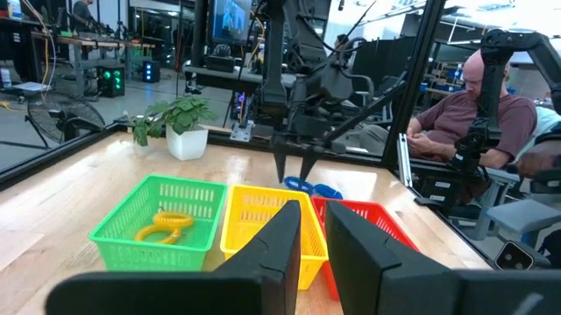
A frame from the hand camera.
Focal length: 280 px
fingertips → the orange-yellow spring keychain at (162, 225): 30.6 centimeters
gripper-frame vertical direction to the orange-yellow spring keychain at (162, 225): down
